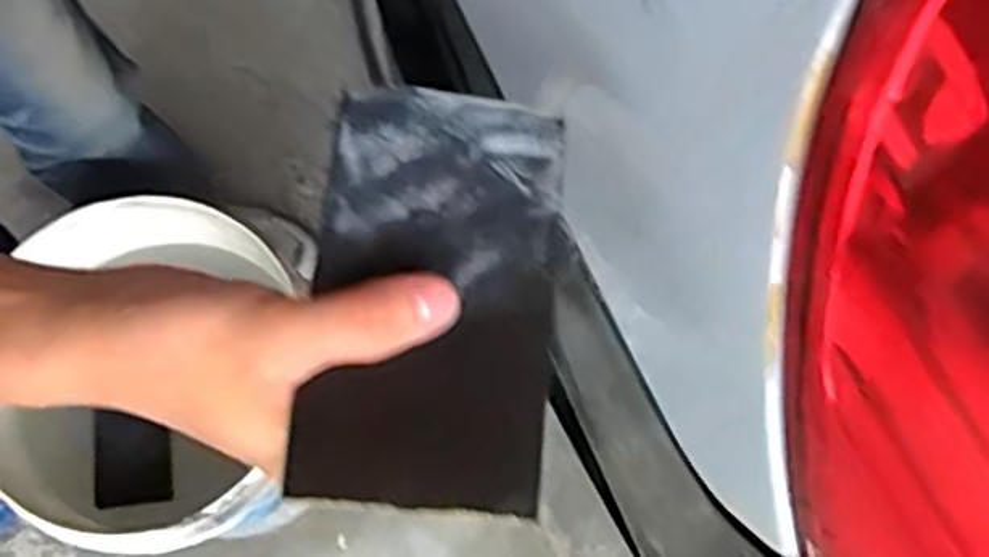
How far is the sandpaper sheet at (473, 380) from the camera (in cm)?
30.2
